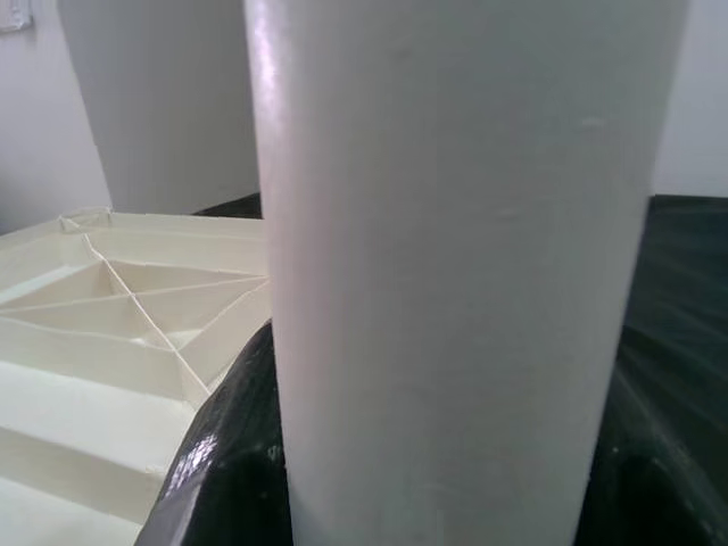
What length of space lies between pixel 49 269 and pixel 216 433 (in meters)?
0.410

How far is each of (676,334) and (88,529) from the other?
1.113 feet

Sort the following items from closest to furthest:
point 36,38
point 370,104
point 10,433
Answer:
point 370,104, point 10,433, point 36,38

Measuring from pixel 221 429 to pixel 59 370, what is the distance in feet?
0.837

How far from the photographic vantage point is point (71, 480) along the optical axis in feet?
0.621

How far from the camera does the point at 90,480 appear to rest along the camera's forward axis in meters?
0.188

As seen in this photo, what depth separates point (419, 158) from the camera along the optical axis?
1.84 inches

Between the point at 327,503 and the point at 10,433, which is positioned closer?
the point at 327,503

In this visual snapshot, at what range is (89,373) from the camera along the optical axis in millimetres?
255

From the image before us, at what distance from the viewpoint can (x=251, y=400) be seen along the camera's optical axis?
6.3cm

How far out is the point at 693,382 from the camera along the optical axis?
0.837ft

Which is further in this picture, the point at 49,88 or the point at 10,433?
the point at 49,88

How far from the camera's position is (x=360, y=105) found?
4.6 cm

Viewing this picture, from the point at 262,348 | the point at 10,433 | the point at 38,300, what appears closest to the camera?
the point at 262,348

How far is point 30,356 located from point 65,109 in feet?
2.508

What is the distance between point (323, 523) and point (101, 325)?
0.286 meters

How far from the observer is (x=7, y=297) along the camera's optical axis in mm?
358

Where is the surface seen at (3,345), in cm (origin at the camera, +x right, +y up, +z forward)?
(-21.8, -4.6, 27.5)

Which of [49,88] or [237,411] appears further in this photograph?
[49,88]

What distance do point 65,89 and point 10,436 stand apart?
0.828 m

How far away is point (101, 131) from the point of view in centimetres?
87.9

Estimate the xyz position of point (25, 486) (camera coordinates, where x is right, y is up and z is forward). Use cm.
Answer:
(-14.0, -9.0, 18.8)

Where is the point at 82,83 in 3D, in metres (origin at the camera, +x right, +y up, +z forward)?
(-0.521, 0.341, 0.841)
